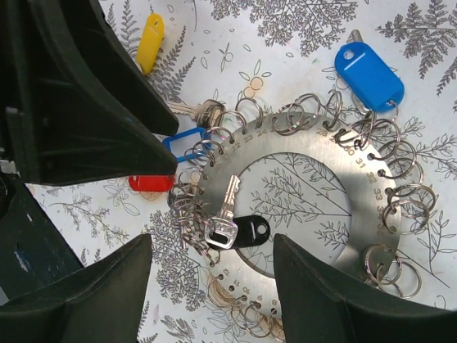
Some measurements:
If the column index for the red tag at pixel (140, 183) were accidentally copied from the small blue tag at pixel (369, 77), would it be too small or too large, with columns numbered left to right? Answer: Too large
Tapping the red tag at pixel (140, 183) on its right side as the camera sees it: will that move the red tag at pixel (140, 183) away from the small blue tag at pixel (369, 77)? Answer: Yes
